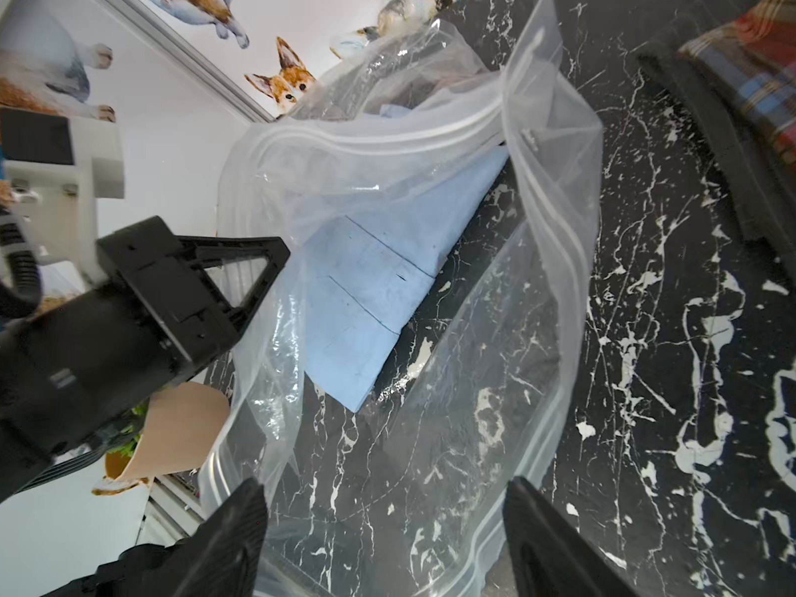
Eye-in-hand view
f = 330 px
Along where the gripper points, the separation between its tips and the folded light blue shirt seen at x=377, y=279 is 24.3 cm.
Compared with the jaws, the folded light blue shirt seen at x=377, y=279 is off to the left.
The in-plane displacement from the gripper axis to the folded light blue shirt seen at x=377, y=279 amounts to 1.1 cm to the left and 4.1 cm down.
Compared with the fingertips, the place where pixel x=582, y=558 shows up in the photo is lower.
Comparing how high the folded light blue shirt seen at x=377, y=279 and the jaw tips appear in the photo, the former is higher.
